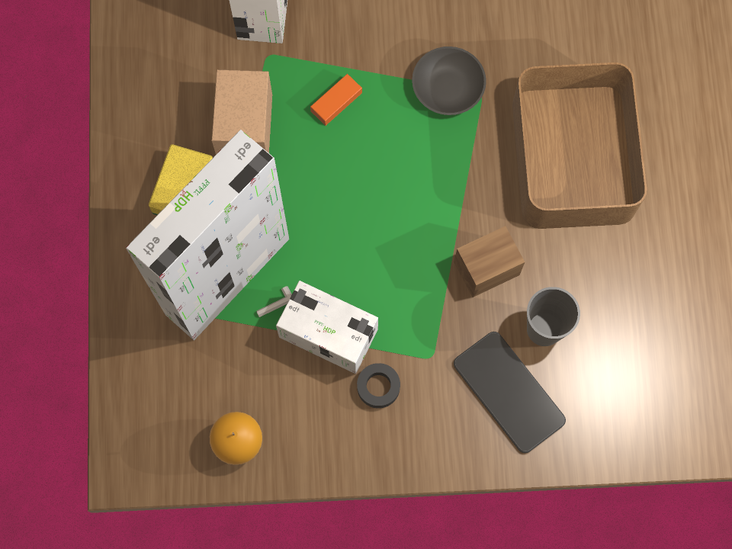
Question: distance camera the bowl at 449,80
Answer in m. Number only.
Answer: 1.92

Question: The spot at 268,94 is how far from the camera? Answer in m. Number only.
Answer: 1.86

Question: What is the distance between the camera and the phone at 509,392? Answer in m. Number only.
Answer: 1.80

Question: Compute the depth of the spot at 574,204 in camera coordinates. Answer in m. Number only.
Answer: 1.87

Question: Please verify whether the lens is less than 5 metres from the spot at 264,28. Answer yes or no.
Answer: Yes.

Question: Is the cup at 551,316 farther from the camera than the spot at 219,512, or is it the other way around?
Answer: spot at 219,512

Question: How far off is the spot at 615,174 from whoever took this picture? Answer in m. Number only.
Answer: 1.88

